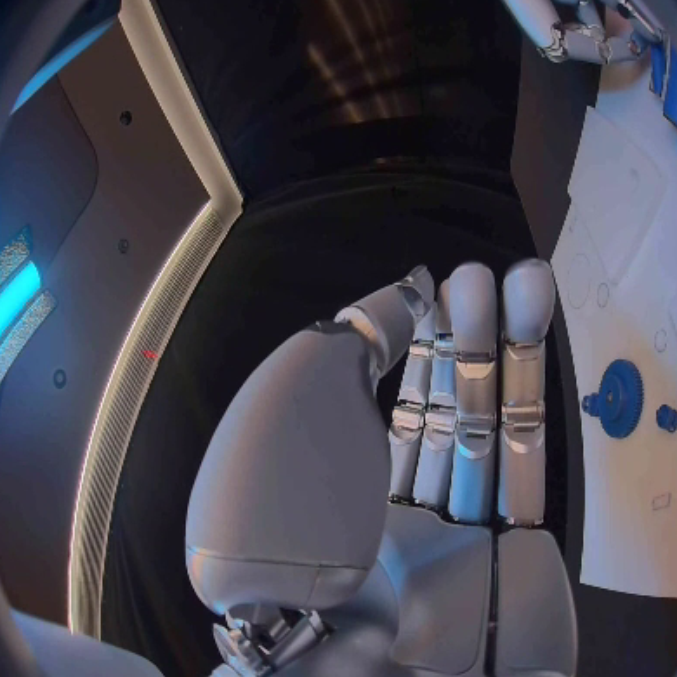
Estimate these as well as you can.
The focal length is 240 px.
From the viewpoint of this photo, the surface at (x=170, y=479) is 0.78 metres away.
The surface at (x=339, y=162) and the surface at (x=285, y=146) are 0.38 metres apart.
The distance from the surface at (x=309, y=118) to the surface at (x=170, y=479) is 1.59 metres.
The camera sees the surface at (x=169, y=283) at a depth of 1.23 metres.
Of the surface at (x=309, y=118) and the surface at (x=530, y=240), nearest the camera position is the surface at (x=530, y=240).
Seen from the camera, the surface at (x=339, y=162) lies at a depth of 1.22 metres.
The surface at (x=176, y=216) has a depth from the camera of 1.25 metres.
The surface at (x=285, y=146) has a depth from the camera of 1.31 metres.
